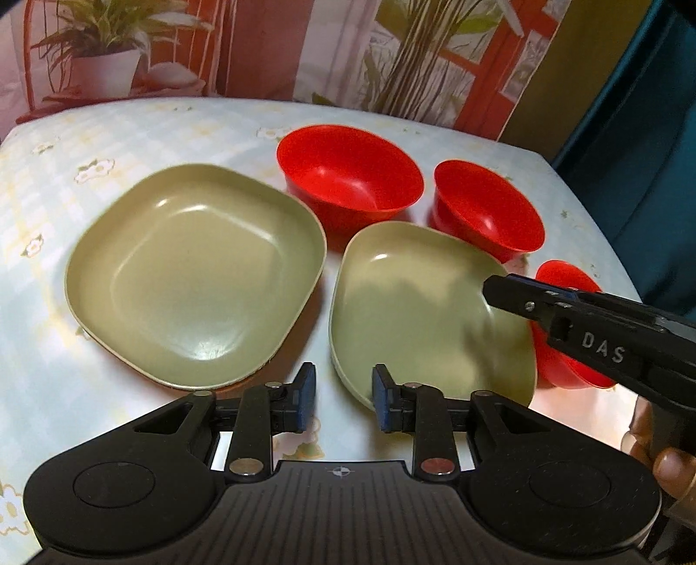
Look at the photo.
Question: Find out if the spot at (192, 99) is farther than 0.2 metres from the camera
Answer: yes

Question: What is the true 3D distance from the spot at (192, 99) to the spot at (316, 423)?
Answer: 0.394 metres

Question: Relative to the camera, is the spot at (584, 254) nearer than the spot at (80, 392)?
Answer: no

